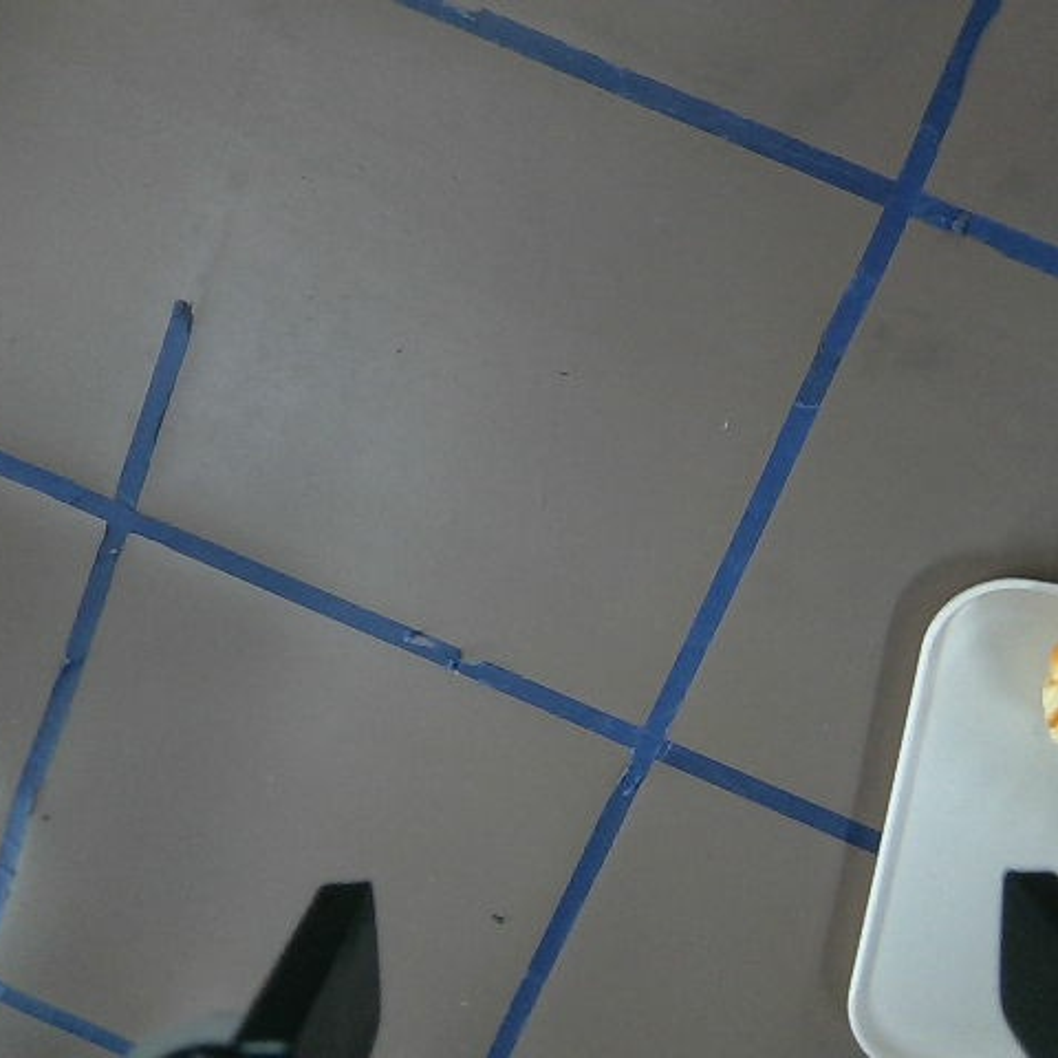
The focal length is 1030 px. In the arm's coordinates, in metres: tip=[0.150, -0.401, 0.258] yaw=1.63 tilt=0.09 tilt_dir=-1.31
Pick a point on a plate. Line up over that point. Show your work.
Plate: at (990, 799)
Going straight down, the gripper lands at: (695, 586)
Offset right in the picture ≈ 0.120 m
Offset up in the picture ≈ -0.090 m
Picture right, in the arm's axes = (cos(yaw), sin(yaw)) = (cos(1.63), sin(1.63)) = (-0.059, 0.998)
Picture up, in the arm's axes = (-sin(yaw), cos(yaw)) = (-0.998, -0.059)
Move = offset right · picture right + offset up · picture up = 0.120 · (-0.059, 0.998) + (-0.090) · (-0.998, -0.059) = (0.083, 0.125) m
Target = tip + move = (0.150, -0.401) + (0.083, 0.125) = (0.233, -0.276) m
Length of the move = √(0.083² + 0.125²) = 0.150 m
Lined up before moving (within 0.02 m)? 0.150 ≥ 0.02, so no
